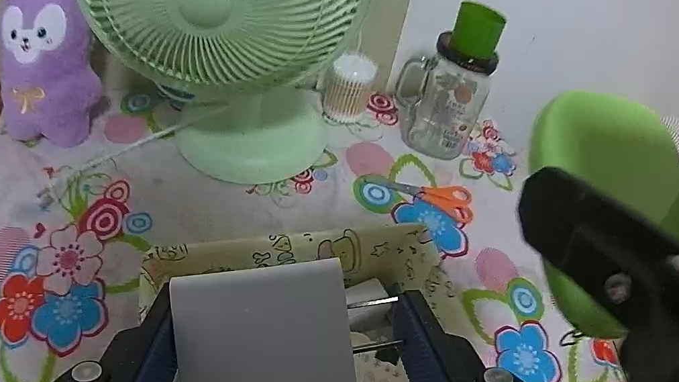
**Question:** Looking at this photo, what's the depth of the cream patterned storage box at <285, 251>? No need to be exact.
**Answer:** about 270 mm

**Question:** Looking at this photo, what's the depth of the purple plush toy at <47, 60>? No need to be exact.
**Answer:** about 369 mm

**Question:** Looking at this photo, what's the depth of the flat grey metal case at <262, 338>? No need to be exact.
**Answer:** about 97 mm

**Question:** Looking at this photo, what's the depth of the green cup at <478, 31>? No need to be exact.
**Answer:** about 368 mm

**Question:** Looking at this photo, what's the depth of the green desk fan at <225, 6>? No need to be exact.
**Answer:** about 241 mm

**Question:** Looking at this photo, what's the depth of the cotton-swab jar at <349, 86>? No need to be exact.
**Answer:** about 469 mm

